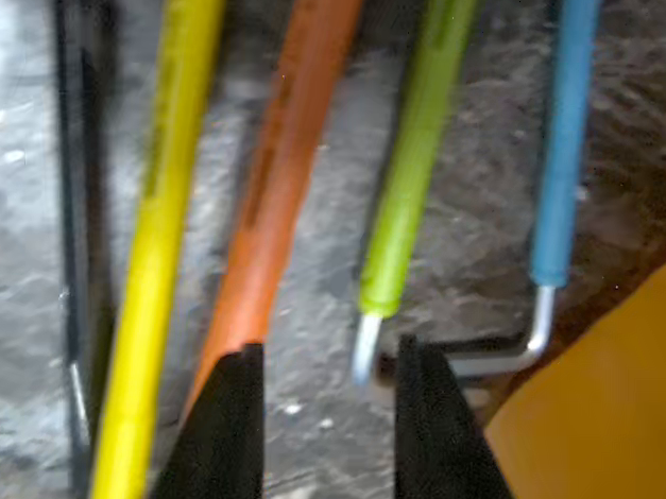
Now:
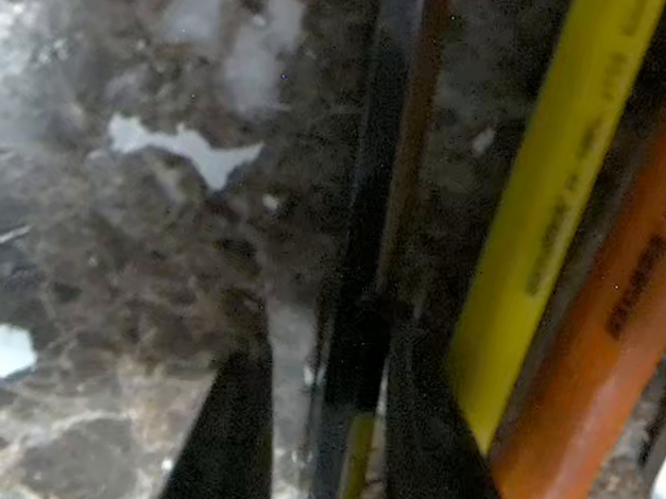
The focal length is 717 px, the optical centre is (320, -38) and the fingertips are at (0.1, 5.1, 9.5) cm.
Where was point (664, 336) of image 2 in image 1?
[289, 225]
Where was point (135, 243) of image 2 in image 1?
out of view
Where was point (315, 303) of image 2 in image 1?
[60, 234]
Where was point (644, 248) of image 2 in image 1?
[262, 160]
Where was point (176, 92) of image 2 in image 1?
out of view
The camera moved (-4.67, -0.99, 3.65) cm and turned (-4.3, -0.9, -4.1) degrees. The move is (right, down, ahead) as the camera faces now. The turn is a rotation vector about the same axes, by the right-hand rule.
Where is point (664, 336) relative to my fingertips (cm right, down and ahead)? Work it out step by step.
In image 1: (289, 225)
Lens distortion: small
With the camera's turn undone = (289, 225) rotated by (4.3, 0.9, 4.1) degrees = (285, 163)
Parallax in x = 285 - 664 = -379 px
Pixels from centre = 285 - 320 = -35 px
Depth = (focal length · move right - pixels from centre · move ahead) / parallax = (717 · (-4.67) - (-35) · 3.65) / (-379) = (-3348.39 - (-127.75)) / (-379) = -3220.64 / (-379) = 8.5 cm
Right of the camera ≈ 4.1 cm
Down from the camera ≈ 4.1 cm
From the fingertips = (right, down, depth) - fingertips = (4.1, 4.1, 8.5) - (0.1, 5.1, 9.5) = (4.0, -1.0, -1.0) cm
Would closing now pinch that exact spot? maybe
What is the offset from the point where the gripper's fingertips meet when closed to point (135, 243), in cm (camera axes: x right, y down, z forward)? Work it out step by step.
In image 1: out of view, so can't triangulate
Depth by eye ≈ 8.9 cm
Right of the camera ≈ -2.3 cm
Down from the camera ≈ 3.3 cm
From the fingertips = (right, down, depth) - fingertips = (-2.3, 3.3, 8.9) - (0.1, 5.1, 9.5) = (-2.4, -1.8, -0.6) cm
Would closing now pinch that exact spot? no
